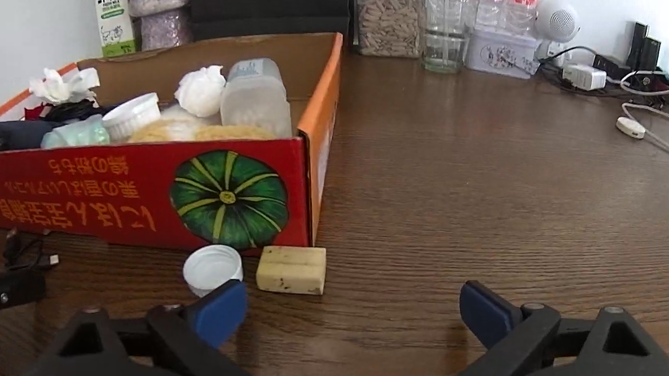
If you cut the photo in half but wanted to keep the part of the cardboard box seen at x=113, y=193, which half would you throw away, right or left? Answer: right
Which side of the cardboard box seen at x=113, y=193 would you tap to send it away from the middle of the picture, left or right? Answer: right
